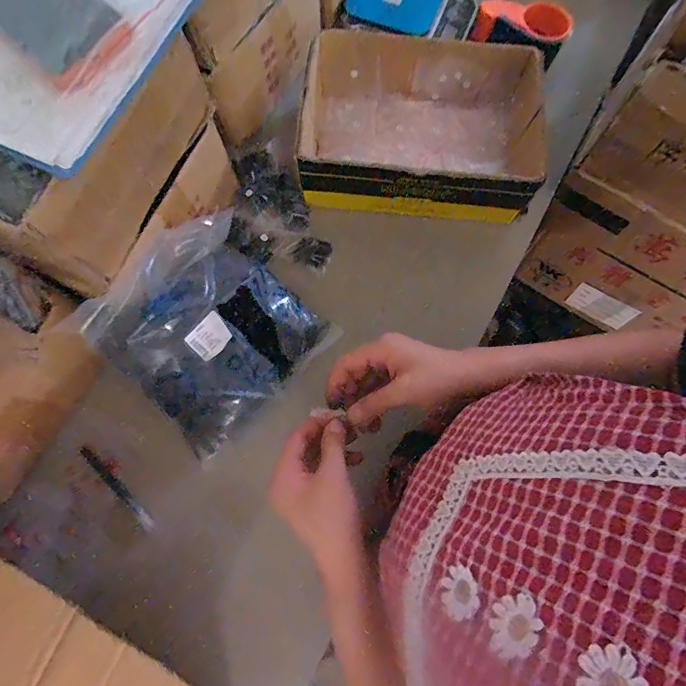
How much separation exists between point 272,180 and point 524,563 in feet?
1.70

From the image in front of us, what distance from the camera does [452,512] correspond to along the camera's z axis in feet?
0.86

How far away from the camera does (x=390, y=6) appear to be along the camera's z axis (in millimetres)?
649

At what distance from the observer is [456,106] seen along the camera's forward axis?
578 millimetres

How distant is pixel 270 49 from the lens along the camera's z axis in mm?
530

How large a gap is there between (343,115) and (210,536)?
23.93 inches

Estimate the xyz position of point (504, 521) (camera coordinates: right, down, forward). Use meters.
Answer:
(0.093, 0.103, 0.228)

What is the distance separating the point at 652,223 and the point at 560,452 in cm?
45.4

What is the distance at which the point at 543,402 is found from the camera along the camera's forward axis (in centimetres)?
26.6

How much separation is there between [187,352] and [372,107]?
446mm

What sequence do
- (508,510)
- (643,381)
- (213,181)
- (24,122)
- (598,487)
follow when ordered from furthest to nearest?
(213,181) → (643,381) → (24,122) → (508,510) → (598,487)

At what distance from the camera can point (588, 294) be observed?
670mm

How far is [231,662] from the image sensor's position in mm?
439

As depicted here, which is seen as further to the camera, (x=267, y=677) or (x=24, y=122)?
(x=267, y=677)

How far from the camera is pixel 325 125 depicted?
1.931 ft

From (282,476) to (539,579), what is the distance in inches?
8.34

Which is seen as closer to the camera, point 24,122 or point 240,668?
point 24,122

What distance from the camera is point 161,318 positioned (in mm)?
434

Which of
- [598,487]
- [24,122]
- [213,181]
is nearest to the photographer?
[598,487]

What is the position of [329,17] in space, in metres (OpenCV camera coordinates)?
(-0.022, -0.516, 0.628)

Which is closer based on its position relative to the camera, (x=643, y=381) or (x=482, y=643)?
(x=482, y=643)

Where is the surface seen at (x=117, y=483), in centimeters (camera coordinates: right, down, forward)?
(-27.0, 16.8, 47.3)

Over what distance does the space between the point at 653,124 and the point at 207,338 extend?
0.56 meters
